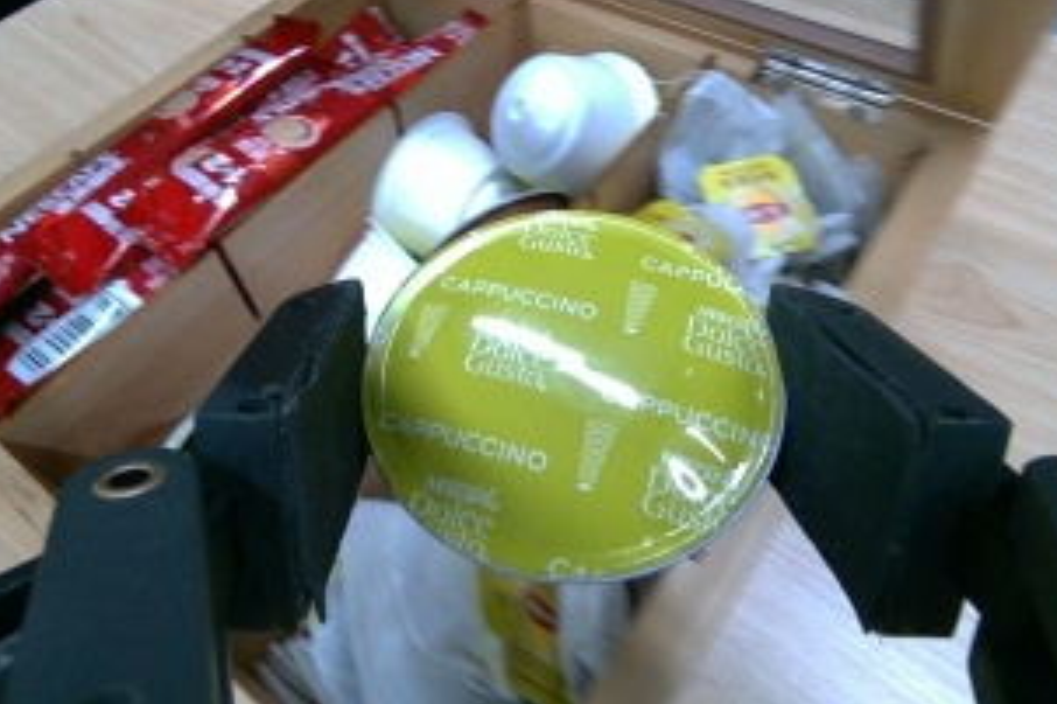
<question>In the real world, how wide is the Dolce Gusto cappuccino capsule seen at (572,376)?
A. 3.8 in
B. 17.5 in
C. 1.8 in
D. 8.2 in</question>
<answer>C</answer>
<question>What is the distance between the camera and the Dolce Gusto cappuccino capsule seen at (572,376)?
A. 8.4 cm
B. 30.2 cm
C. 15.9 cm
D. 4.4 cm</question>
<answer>A</answer>
